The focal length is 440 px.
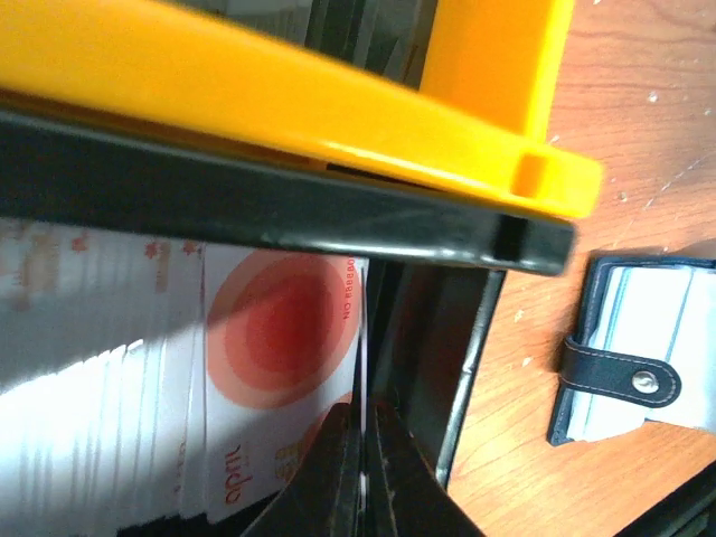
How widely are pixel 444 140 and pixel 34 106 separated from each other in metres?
0.04

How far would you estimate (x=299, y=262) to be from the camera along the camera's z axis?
123mm

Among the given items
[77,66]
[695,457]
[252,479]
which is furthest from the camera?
[695,457]

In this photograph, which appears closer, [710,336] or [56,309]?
[56,309]

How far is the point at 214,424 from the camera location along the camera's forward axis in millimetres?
122

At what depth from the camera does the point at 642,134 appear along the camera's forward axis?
0.21 m

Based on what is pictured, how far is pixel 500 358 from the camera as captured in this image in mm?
197

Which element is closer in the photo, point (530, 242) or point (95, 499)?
point (530, 242)

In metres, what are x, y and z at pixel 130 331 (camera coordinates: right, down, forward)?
(-0.054, 0.015, 0.105)

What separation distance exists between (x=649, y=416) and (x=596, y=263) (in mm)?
121

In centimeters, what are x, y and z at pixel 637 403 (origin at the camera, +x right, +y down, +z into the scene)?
(12.5, 5.9, 19.2)

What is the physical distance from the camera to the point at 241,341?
12.1 cm

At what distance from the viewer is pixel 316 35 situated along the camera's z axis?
123 millimetres

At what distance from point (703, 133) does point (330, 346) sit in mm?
235

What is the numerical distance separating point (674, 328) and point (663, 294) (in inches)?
1.14

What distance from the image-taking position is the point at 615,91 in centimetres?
18.9

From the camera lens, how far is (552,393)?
0.734 ft

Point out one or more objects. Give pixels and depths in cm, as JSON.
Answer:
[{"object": "white card", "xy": [280, 336], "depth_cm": 12.6}, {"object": "white credit cards", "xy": [101, 336], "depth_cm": 10.2}]
